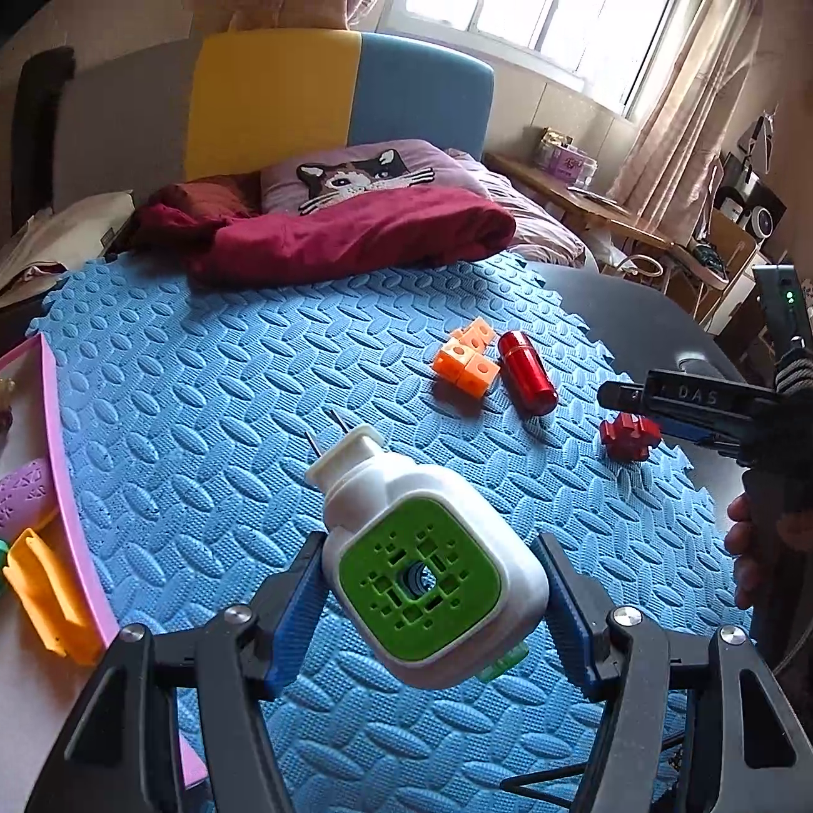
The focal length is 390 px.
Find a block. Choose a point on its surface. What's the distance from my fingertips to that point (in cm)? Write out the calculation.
Where the fingertips would meet: pixel (429, 536), depth ≈ 13.1 cm
Block: pixel (453, 357), depth ≈ 25.1 cm
Ahead = object depth - fingertip depth = 25.1 - 13.1 = 12.0 cm
Right of the fingertips ≈ 1.5 cm
Down from the fingertips ≈ -8.7 cm
Total distance = √(ahead² + right² + down²) = √(12.0² + 1.5² + (-8.7)²) = 14.9 cm
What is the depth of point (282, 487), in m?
0.190
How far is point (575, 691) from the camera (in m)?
0.156
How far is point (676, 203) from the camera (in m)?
1.239
